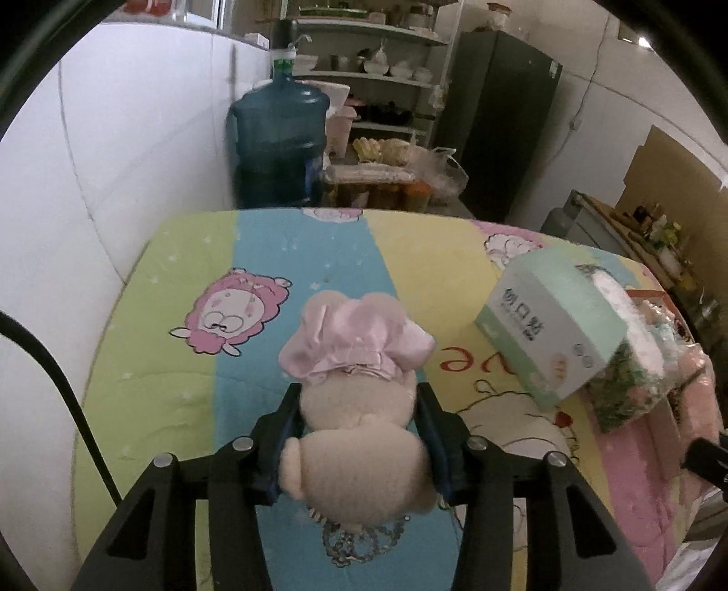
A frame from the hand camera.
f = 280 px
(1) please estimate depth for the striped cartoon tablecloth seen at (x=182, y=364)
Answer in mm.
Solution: 151
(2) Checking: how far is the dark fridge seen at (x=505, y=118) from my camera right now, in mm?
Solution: 1250
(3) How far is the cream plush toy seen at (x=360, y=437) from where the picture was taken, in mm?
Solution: 80
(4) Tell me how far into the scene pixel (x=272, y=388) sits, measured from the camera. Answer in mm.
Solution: 151
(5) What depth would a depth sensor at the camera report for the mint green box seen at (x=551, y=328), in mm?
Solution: 139
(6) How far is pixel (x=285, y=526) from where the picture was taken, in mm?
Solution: 105
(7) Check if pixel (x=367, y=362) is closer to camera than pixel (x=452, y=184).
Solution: Yes
